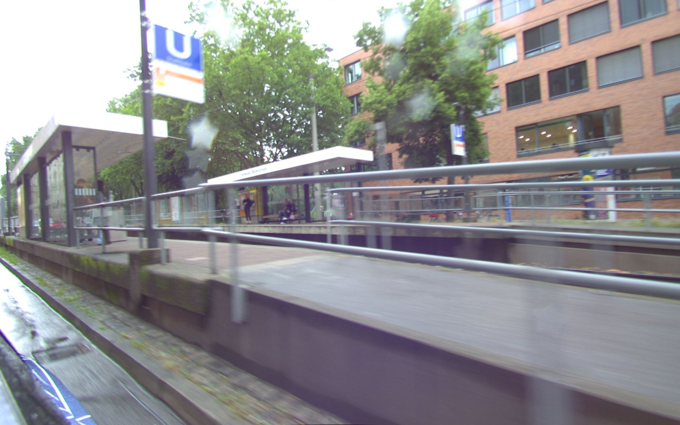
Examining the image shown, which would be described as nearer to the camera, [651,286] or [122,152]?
[651,286]

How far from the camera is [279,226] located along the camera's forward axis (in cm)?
1625

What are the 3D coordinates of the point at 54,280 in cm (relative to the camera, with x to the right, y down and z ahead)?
(-609, 146, 767)

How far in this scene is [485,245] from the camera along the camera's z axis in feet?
35.0

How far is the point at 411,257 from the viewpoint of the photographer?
1213 cm

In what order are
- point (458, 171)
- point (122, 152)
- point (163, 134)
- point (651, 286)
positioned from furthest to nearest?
point (458, 171) → point (122, 152) → point (163, 134) → point (651, 286)

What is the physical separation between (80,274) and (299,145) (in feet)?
70.6

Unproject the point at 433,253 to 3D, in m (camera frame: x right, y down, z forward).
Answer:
(3.32, 1.38, 11.86)

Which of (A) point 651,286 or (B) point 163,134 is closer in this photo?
(A) point 651,286

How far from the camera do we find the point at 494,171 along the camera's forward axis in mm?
26591

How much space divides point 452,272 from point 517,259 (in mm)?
2667

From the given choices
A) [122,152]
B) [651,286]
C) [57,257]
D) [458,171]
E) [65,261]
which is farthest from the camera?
[458,171]

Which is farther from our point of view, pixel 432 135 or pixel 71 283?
pixel 432 135

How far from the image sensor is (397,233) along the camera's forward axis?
470 inches

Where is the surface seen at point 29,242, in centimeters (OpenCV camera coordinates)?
(-956, 93, 1105)

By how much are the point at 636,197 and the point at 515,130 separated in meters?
8.33

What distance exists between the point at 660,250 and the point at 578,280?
2.15 meters

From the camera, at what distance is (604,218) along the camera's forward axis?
9.30 ft

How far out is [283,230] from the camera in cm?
1618

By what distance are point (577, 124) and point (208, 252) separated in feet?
84.5

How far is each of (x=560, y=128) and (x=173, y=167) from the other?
35101 millimetres

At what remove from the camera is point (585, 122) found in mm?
25454

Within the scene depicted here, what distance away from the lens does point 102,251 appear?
6321 mm
